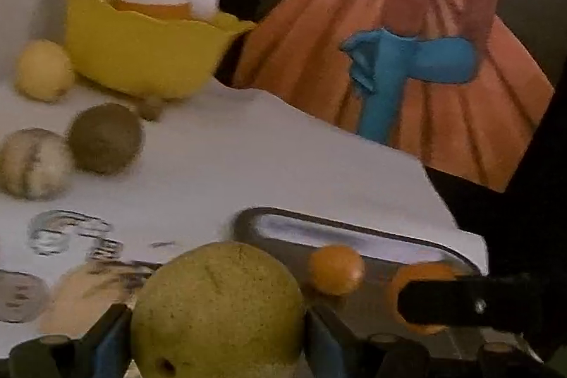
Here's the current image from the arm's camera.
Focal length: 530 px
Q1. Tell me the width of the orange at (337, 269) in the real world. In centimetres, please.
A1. Roughly 4 cm.

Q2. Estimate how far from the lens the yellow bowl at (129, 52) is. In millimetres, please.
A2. Roughly 484 mm.

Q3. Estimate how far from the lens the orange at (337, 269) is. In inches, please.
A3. Roughly 13 in.

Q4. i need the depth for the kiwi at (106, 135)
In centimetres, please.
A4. Roughly 36 cm.

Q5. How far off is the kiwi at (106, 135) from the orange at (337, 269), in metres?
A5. Roughly 0.18 m.

